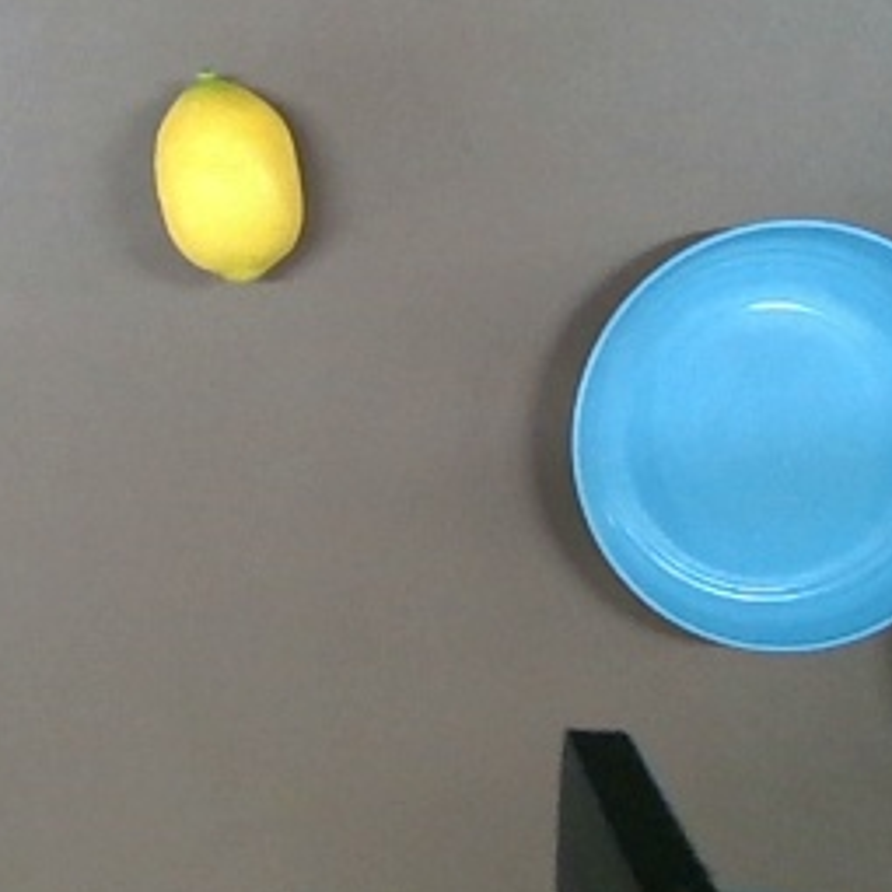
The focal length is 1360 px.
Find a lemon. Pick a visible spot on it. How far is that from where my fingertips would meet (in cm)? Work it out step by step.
Where the fingertips would meet: at (163, 797), depth ≈ 16.4 cm
Lemon: at (229, 180), depth ≈ 57.0 cm
Forward = object depth - fingertip depth = 57.0 - 16.4 = 40.6 cm
Right of the fingertips ≈ 0.2 cm
Down from the fingertips ≈ -10.6 cm
Distance = √(forward² + right² + down²) = √(40.6² + 0.2² + (-10.6)²) = 42.0 cm
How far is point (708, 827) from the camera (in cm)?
65.3
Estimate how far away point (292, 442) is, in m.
0.640
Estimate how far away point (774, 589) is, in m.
0.631
